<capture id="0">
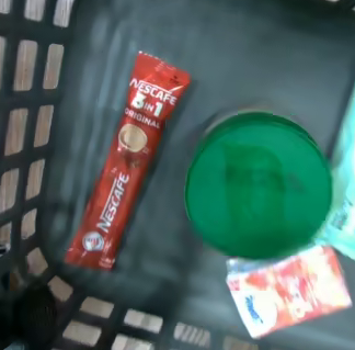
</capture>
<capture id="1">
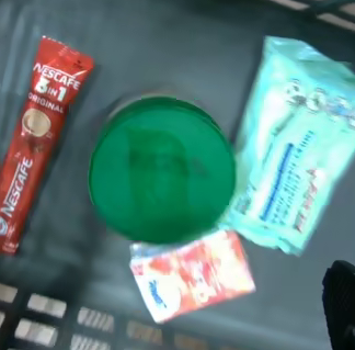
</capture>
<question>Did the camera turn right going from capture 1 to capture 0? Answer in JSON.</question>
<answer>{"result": "no"}</answer>
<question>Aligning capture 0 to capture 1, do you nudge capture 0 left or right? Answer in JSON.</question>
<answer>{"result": "left"}</answer>
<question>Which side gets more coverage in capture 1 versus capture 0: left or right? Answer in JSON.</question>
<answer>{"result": "right"}</answer>
